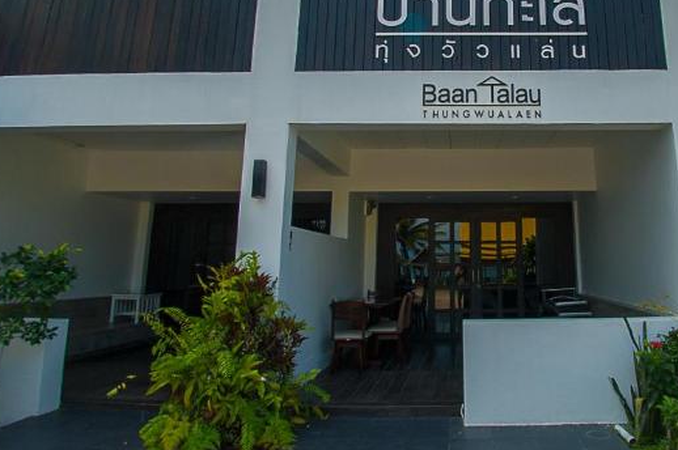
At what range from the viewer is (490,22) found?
4859 millimetres

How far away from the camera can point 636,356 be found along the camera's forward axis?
13.7ft

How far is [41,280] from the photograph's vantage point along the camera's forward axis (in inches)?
212

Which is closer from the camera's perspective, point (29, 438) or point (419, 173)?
point (29, 438)

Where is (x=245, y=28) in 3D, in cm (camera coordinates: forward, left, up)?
(543, 91, 204)

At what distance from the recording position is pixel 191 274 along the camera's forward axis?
411 inches

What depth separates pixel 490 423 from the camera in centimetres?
463

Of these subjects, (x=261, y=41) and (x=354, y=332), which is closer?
(x=261, y=41)

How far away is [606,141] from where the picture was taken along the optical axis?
6162mm

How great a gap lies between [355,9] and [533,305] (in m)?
5.77

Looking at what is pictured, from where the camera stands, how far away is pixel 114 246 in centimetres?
995

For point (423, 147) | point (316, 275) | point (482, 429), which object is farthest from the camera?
point (423, 147)

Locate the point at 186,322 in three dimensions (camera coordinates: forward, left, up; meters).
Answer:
(4.76, 1.13, -0.73)

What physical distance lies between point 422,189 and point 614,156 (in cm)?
281

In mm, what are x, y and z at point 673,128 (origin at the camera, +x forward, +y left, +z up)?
(4356, -3235, 898)

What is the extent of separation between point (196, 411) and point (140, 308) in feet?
18.4

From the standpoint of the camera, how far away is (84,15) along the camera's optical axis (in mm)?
5915

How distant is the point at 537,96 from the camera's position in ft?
15.4

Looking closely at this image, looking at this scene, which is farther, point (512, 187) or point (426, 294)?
point (426, 294)

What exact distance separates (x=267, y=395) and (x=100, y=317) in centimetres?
597

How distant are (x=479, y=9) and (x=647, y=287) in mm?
3550

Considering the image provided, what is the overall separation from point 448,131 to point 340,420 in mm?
2915

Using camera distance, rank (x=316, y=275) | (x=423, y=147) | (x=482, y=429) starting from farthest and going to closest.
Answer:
1. (x=423, y=147)
2. (x=316, y=275)
3. (x=482, y=429)
